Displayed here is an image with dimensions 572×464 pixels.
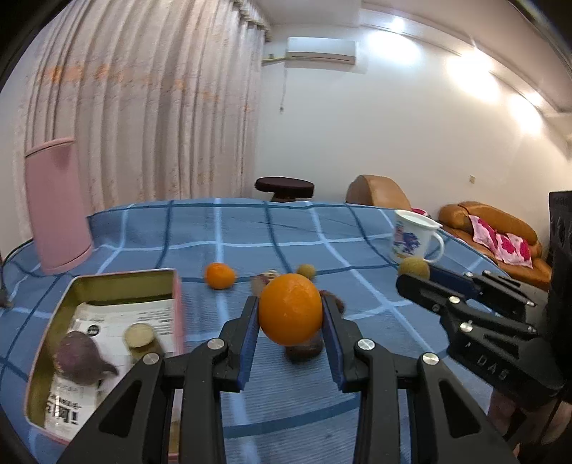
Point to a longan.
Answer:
(305, 271)

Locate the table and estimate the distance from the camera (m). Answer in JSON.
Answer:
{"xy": [286, 228], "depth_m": 0.455}

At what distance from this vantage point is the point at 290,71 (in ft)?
6.711

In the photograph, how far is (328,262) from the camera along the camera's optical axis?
37.6 cm

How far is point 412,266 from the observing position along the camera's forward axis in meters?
0.146

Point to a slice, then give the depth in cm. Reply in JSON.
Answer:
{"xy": [139, 334], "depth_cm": 15.1}

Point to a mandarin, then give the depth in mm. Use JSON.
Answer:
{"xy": [220, 275], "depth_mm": 271}

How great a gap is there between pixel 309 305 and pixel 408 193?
2745 mm

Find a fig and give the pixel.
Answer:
(80, 357)

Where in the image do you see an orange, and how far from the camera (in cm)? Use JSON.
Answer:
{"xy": [290, 309], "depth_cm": 10.1}

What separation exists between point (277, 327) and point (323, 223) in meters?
0.399

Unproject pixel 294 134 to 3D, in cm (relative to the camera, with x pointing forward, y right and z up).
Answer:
(239.1, 7.8, 133.2)

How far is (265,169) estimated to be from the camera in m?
2.598

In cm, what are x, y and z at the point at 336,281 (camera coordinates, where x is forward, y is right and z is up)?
(32.6, 7.3, -5.3)

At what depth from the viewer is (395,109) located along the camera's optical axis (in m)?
1.970

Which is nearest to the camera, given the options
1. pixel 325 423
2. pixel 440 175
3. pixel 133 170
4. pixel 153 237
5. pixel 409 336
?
pixel 325 423

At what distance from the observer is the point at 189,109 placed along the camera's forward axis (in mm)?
1214

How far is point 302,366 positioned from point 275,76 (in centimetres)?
290.4

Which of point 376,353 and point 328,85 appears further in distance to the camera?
point 328,85

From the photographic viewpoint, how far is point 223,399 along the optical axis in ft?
0.467

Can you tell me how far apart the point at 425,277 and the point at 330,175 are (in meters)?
2.548

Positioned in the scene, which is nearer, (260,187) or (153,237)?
(153,237)

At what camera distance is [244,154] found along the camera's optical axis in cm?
227.7
